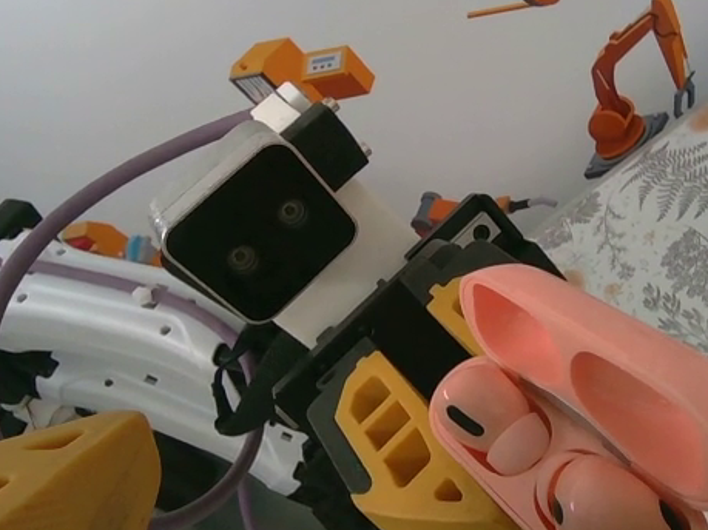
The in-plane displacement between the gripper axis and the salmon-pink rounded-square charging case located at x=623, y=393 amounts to 29 millimetres right and 4 millimetres up.
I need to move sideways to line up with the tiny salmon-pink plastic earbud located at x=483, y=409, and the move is 8 millimetres right.
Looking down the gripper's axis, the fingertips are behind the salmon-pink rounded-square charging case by 6 millimetres.
